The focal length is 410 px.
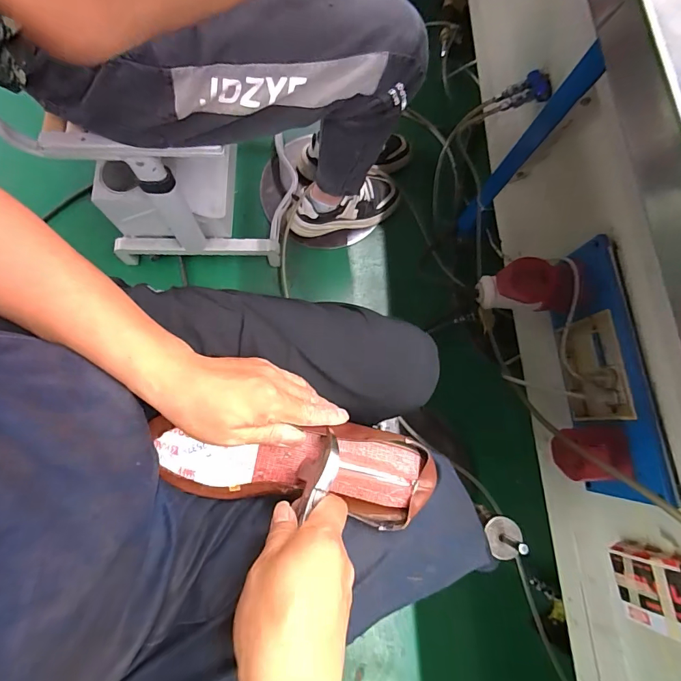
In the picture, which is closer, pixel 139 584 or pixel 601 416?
pixel 139 584

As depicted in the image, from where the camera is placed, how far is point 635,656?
1.982 ft

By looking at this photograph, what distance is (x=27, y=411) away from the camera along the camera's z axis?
0.751ft

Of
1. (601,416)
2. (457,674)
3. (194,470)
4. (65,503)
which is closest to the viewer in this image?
(65,503)

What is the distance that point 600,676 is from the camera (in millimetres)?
669

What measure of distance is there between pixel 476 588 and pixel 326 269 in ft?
2.60

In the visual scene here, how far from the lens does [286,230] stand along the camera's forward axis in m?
0.99

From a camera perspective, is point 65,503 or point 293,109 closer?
point 65,503

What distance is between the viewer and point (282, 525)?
1.012 feet

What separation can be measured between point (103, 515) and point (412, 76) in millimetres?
618

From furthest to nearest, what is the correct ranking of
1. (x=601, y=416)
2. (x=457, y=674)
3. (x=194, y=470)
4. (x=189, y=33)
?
(x=457, y=674)
(x=601, y=416)
(x=189, y=33)
(x=194, y=470)

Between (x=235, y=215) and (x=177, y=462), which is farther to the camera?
(x=235, y=215)

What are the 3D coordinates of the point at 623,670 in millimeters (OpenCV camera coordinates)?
(393, 461, 630)

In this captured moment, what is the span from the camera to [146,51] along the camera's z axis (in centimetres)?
43.3

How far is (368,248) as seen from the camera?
3.399 ft

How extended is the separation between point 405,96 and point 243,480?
56.4 cm

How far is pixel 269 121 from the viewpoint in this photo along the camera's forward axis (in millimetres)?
561

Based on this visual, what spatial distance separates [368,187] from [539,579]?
3.064 feet

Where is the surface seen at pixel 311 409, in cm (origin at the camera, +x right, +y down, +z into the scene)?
(-2.7, 5.8, 35.0)

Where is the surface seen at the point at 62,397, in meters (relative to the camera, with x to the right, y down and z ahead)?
(-0.191, 0.038, 0.266)

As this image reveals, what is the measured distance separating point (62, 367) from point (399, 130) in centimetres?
105.5

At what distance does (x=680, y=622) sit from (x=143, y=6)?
2.643 ft

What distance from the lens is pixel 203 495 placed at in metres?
0.37
